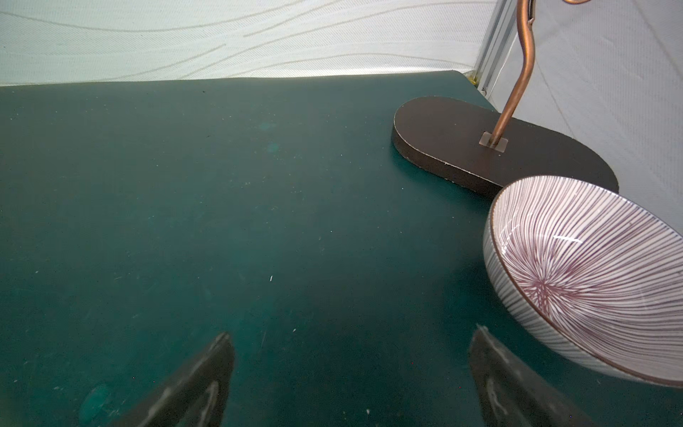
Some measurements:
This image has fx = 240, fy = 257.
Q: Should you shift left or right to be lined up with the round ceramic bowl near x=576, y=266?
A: right
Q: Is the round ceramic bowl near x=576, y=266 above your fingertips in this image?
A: yes
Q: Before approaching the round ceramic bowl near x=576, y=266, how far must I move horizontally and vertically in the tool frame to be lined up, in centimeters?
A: right 16.2cm, down 2.3cm
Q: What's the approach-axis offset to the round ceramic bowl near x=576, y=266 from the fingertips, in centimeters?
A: 7.5cm
